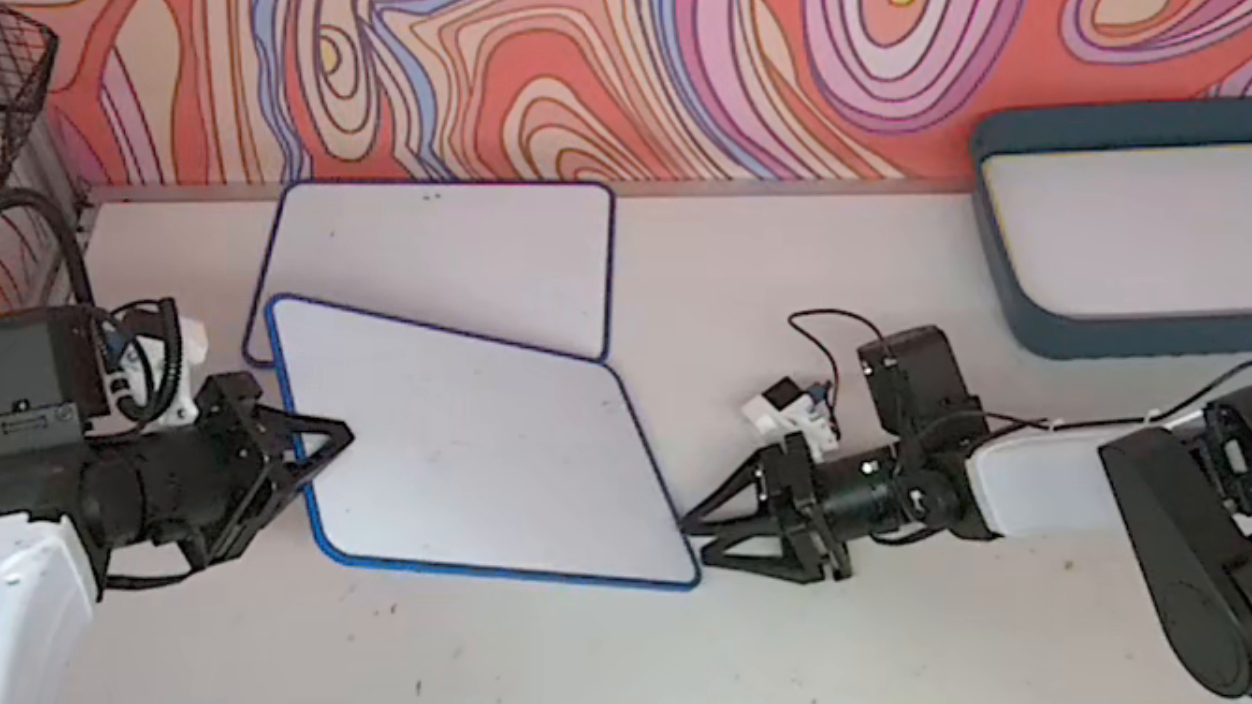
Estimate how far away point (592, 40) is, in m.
1.152
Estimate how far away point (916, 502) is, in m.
0.873
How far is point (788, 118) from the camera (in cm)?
122.0
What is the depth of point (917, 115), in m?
1.221
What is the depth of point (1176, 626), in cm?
64.2
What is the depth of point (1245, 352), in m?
1.103
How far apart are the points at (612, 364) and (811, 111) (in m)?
0.298
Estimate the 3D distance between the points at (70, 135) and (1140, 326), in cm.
92.9
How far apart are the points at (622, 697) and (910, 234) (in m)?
0.506
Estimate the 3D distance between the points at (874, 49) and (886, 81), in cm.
3.8
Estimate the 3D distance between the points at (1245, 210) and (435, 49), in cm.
70.7
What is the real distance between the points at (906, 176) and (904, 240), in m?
0.074
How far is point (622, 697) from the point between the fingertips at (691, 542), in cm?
11.8
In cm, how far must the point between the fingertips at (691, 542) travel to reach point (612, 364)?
18.3
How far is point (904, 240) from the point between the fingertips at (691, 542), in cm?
38.6
